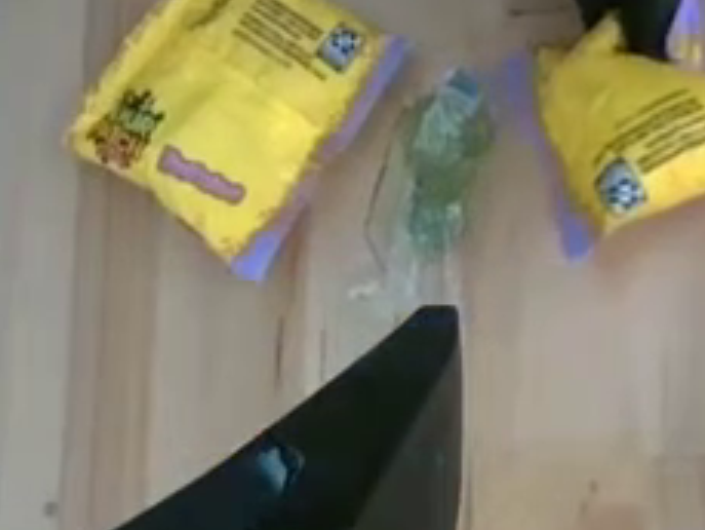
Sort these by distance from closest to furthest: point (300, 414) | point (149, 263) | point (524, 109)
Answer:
1. point (300, 414)
2. point (524, 109)
3. point (149, 263)

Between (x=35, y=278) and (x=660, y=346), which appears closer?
(x=660, y=346)

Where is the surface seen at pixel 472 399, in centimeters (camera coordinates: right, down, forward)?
(3.3, 3.5, 26.8)

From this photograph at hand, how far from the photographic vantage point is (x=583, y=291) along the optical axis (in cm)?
26.2

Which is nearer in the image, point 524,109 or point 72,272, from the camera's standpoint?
point 524,109

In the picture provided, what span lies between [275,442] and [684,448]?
197mm

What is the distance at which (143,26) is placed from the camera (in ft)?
1.006

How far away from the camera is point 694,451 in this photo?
0.247 metres

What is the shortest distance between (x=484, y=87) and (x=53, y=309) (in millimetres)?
140

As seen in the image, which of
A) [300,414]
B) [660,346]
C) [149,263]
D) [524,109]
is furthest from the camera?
[149,263]

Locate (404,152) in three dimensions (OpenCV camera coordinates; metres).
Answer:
(0.015, -0.031, 0.279)

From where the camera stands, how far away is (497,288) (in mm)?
270

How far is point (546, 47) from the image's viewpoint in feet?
0.901

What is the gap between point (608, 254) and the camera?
0.858 feet

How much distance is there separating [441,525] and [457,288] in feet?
0.605

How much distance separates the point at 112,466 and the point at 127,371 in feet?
0.086

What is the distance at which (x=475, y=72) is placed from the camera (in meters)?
0.281

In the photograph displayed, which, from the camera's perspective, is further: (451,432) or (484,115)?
(484,115)

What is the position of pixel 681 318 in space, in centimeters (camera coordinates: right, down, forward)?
(8.6, 1.4, 25.3)

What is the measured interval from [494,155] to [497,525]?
0.098m

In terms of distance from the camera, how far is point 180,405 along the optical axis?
0.294 meters

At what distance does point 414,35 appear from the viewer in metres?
0.289

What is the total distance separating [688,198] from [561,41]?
0.188 feet
